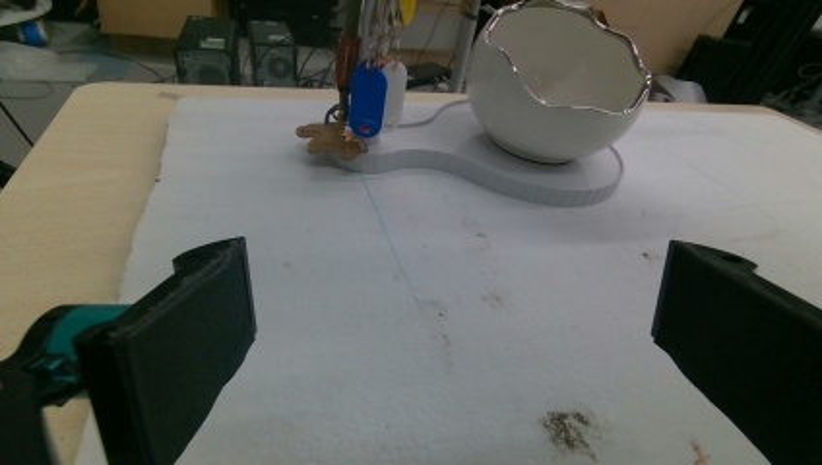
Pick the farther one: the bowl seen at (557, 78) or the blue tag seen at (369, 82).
bowl
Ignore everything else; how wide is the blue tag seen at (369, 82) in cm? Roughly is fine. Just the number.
2
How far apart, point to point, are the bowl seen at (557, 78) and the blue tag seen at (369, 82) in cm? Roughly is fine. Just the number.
19
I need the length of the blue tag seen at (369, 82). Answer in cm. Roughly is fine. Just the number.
5
